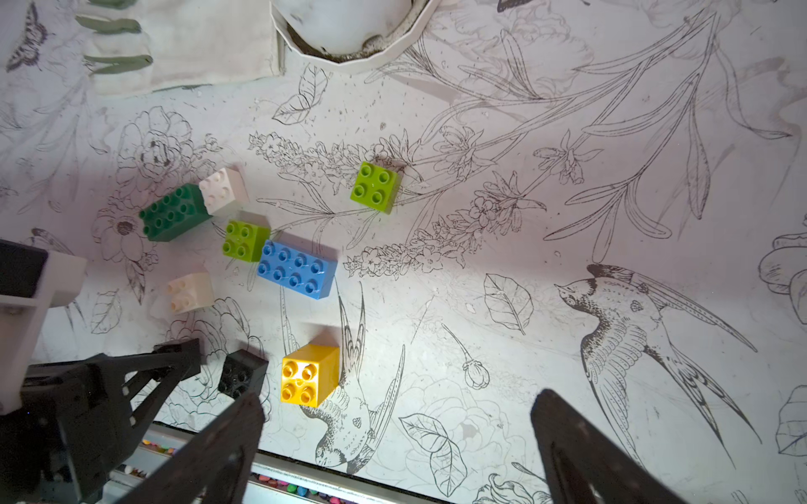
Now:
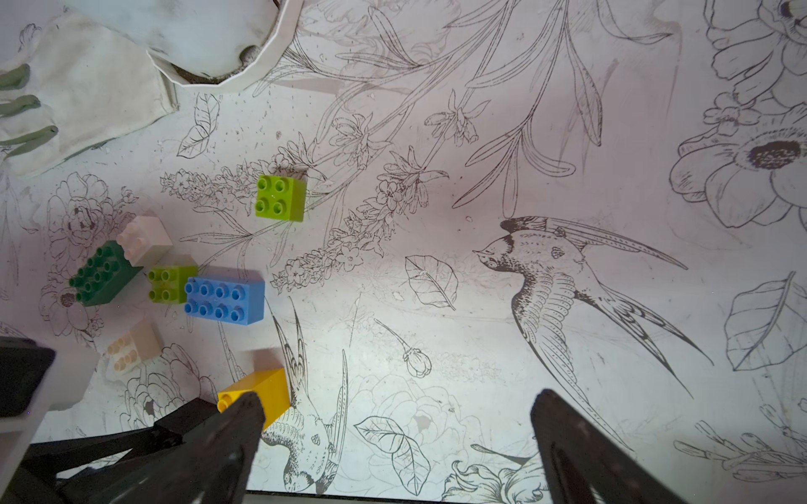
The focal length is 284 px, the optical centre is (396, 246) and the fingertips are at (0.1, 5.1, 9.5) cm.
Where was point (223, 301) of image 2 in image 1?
[298, 271]
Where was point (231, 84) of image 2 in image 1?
[348, 65]
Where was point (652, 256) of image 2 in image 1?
[726, 332]
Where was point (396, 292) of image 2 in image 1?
[469, 304]
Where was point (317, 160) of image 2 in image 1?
[417, 160]
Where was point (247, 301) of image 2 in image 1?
[323, 277]
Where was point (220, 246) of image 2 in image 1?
[299, 216]
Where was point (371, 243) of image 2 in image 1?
[455, 252]
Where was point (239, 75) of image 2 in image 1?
[362, 60]
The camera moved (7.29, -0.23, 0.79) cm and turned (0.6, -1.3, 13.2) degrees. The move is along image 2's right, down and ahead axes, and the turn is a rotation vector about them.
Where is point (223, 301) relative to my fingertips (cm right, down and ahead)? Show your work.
Match in image 1: (298, 271)
Lens distortion: small
Without the rotation = (298, 271) rotated by (-0.6, 1.3, -13.2) degrees = (314, 295)
Parallax in x = 314 - 223 = 91 px
Pixels from centre = 314 - 396 = -82 px
Depth = (focal length * move right - pixels from centre * move ahead) / parallax = (284 * 7.29 - (-82) * 0.79) / 91 = (2070.36 - (-64.78)) / 91 = 2135.14 / 91 = 23.5 cm
Right of the camera ~ -14.4 cm
Down from the camera ~ 4.2 cm
Offset = (right, down, depth) - fingertips = (-14.4, 4.2, 23.5) - (0.1, 5.1, 9.5) = (-14.5, -0.9, 14.0) cm
Is that point where the fingertips would close? no
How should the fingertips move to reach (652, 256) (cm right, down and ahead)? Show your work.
Match in image 1: (726, 332)
Lens distortion: small
Without the rotation = (726, 332) rotated by (-0.6, 1.3, -13.2) degrees = (754, 257)
Parallax in x = 754 - 652 = 102 px
Pixels from centre = 754 - 396 = 358 px
Depth = (focal length * move right - pixels from centre * move ahead) / parallax = (284 * 7.29 - 358 * 0.79) / 102 = (2070.36 - 282.82) / 102 = 1787.54 / 102 = 17.5 cm
Right of the camera = (x - centre x) * depth / focal length = (652 - 396) * 17.5 / 284 = 15.8 cm
Down from the camera = (y - centre y) * depth / focal length = (256 - 246) * 17.5 / 284 = 0.6 cm
Offset = (right, down, depth) - fingertips = (15.8, 0.6, 17.5) - (0.1, 5.1, 9.5) = (15.7, -4.5, 8.0) cm
Is that point where the fingertips would close? no
